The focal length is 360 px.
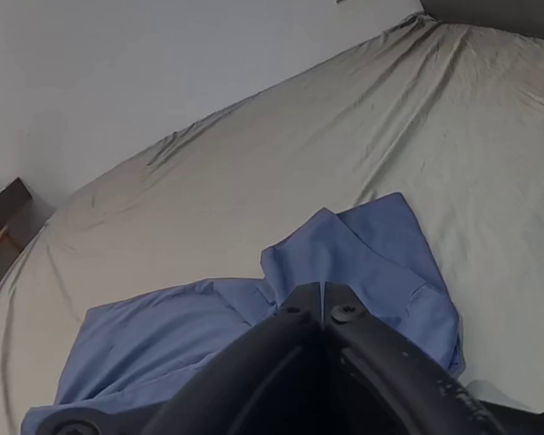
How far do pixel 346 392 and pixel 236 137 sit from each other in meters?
1.070

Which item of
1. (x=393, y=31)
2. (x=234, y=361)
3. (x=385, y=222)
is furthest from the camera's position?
(x=393, y=31)

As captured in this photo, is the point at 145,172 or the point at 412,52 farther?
the point at 145,172

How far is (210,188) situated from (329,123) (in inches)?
13.09

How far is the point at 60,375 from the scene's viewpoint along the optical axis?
0.568 m

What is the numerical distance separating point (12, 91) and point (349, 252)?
188.0 cm

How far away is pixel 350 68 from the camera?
111.4 centimetres

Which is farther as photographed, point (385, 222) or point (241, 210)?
point (241, 210)

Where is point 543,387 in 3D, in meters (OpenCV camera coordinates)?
(0.203, 0.153, 0.217)

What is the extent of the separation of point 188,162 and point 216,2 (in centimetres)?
69.0

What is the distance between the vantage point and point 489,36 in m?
0.751

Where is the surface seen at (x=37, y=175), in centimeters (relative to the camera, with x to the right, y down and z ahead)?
(-130.5, -15.4, 174.7)

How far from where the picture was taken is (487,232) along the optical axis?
36.2 centimetres

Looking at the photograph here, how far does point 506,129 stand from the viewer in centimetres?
46.1

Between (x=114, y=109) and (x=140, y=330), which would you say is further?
(x=114, y=109)

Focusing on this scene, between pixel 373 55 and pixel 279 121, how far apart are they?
433mm

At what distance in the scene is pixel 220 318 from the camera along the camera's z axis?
1.617ft

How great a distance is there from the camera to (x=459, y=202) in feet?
1.383

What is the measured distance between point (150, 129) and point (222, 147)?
25.99 inches

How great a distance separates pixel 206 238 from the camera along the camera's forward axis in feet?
2.293

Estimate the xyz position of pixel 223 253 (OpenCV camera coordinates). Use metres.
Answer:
(-0.084, 0.064, 0.625)

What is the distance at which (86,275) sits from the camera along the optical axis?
2.794 ft

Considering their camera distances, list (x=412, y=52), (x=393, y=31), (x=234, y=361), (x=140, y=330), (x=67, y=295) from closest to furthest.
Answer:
(x=234, y=361), (x=140, y=330), (x=67, y=295), (x=412, y=52), (x=393, y=31)
